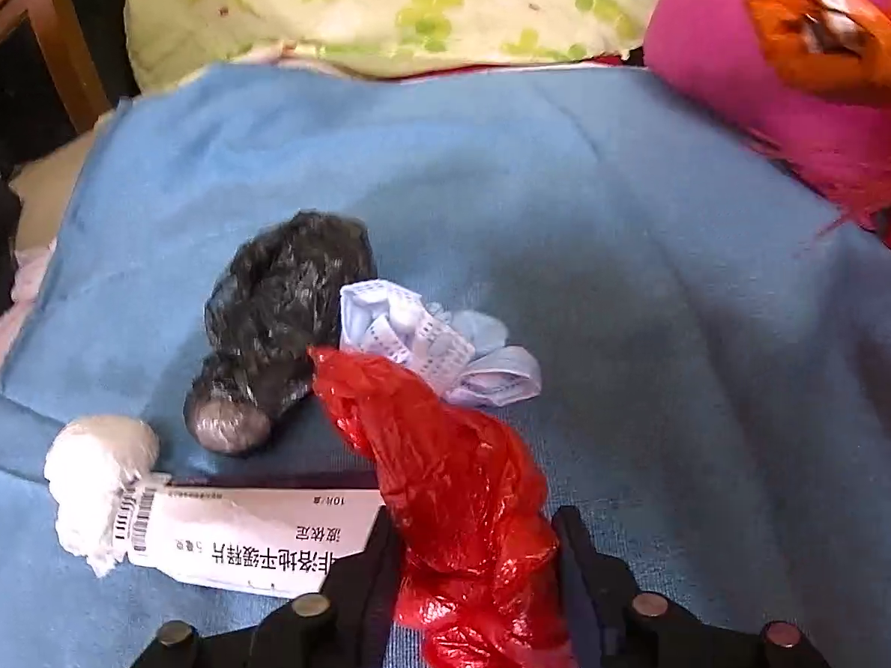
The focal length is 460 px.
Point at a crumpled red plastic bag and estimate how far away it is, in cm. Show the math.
Position in the image: (460, 487)
Edges: (399, 533), (545, 482)
Size in the image = √((545 − 399)² + (533 − 482)²) = 155 px
Actual size ≈ 3.9 cm
Depth = focal length × actual size / size in the image = 460 × 3.9 / 155 = 11.6 cm
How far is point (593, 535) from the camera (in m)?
0.149
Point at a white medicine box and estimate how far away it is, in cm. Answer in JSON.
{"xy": [250, 540], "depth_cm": 14.0}
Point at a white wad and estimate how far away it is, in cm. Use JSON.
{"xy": [97, 480], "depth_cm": 14.1}
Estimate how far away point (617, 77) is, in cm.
41.5
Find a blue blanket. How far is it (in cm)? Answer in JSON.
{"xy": [625, 248], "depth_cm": 22.4}
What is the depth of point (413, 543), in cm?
10.7
